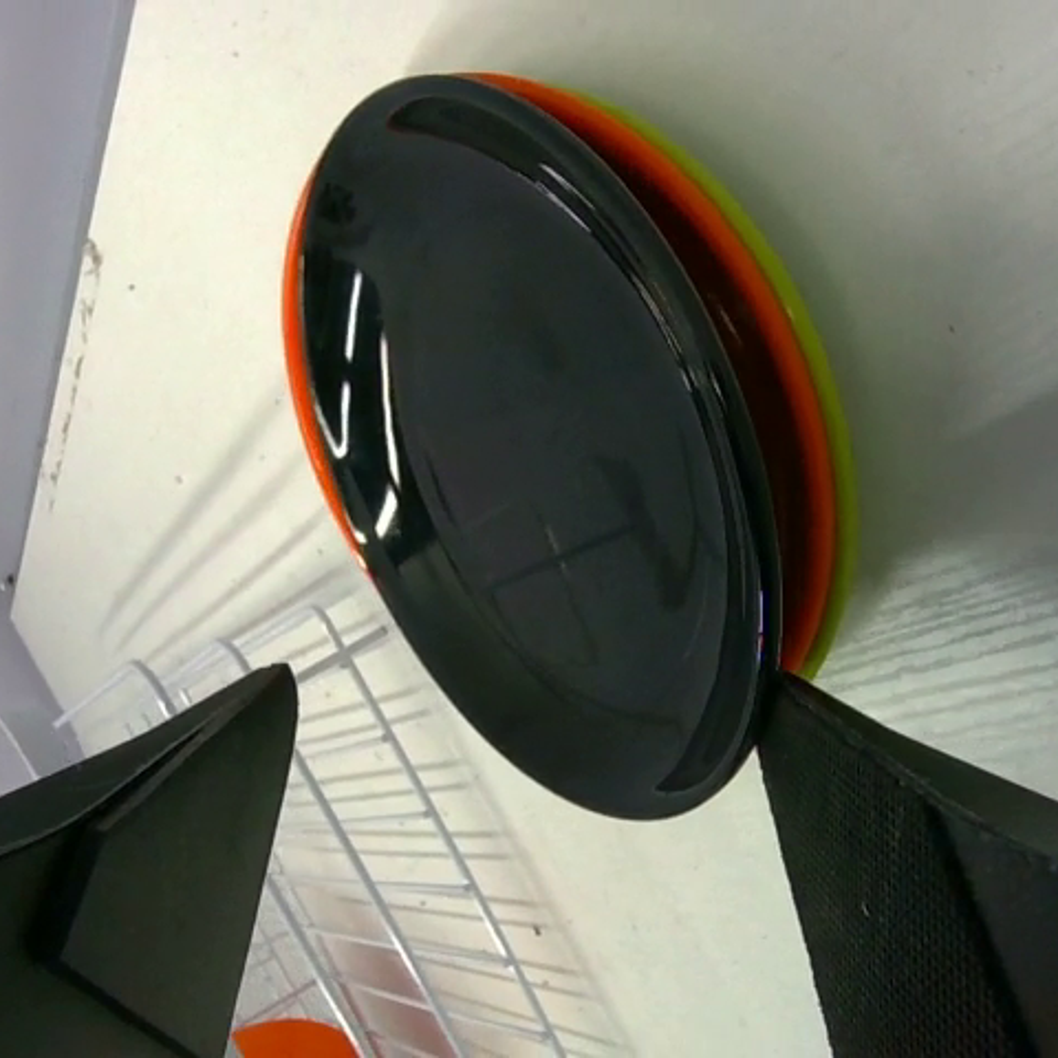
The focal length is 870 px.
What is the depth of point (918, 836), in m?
0.084
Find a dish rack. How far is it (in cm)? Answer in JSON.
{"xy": [404, 931], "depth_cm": 42.9}
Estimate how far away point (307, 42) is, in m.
0.212
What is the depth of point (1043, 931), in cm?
6.3
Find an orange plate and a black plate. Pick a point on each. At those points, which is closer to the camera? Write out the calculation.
Orange plate: pixel (737, 292), depth ≈ 13.2 cm
Black plate: pixel (541, 450), depth ≈ 17.8 cm
Compare the depths: 13.2 < 17.8
Closer: orange plate
